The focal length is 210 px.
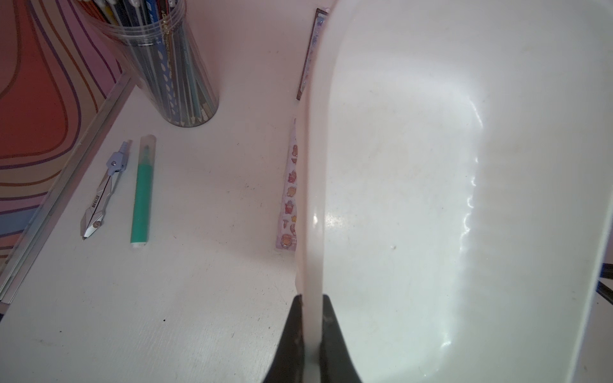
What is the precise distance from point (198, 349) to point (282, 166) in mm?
239

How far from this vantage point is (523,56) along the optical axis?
0.119 metres

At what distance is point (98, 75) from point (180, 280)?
0.312 metres

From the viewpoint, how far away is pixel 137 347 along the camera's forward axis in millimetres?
244

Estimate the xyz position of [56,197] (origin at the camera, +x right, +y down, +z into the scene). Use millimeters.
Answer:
(-324, 11, 277)

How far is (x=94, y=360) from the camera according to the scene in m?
0.235

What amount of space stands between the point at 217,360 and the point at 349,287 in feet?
0.701

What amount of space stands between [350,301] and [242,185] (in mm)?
214

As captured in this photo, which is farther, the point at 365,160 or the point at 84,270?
the point at 84,270

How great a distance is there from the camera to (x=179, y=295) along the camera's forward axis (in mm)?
262

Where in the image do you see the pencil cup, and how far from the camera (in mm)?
(166, 66), 219 mm

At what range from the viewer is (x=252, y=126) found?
329 mm

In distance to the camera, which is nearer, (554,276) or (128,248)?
(554,276)

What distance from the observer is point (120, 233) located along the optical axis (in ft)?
0.878

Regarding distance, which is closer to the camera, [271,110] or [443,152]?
[443,152]

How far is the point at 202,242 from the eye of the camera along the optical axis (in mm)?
279

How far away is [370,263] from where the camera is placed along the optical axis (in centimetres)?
14.9

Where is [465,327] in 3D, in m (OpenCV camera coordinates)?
(0.123, 0.101, 0.166)
